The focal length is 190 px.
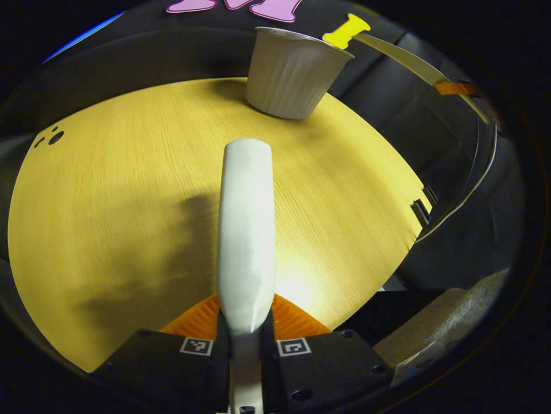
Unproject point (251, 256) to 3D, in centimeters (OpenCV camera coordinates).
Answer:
(-1.3, 3.2, 9.9)

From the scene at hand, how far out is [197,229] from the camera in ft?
0.567

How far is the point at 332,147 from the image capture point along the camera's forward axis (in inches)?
12.94

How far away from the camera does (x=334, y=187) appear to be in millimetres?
271

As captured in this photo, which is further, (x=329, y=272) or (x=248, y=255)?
(x=329, y=272)

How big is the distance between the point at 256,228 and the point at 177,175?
5.76 inches

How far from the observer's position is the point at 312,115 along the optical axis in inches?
14.73

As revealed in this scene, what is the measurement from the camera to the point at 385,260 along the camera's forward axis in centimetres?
24.4

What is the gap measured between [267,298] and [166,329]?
0.206 feet

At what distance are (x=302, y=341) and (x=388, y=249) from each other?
0.261m

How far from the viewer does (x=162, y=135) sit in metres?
0.211

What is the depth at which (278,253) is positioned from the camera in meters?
0.190

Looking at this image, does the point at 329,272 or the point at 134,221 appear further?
the point at 329,272

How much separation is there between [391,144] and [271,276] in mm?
872

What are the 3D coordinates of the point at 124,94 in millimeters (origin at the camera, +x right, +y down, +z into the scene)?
(-330, -311, 237)

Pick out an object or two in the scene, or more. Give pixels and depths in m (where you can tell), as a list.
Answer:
- notch [421,210]
- ribbed white bin [291,72]
- wooden tabletop [105,218]: 0.135 m
- white broom handle [246,230]: 0.105 m
- pale strip [415,61]

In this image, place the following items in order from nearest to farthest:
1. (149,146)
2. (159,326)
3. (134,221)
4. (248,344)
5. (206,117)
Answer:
(248,344) < (159,326) < (134,221) < (149,146) < (206,117)

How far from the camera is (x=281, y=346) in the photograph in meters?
0.062
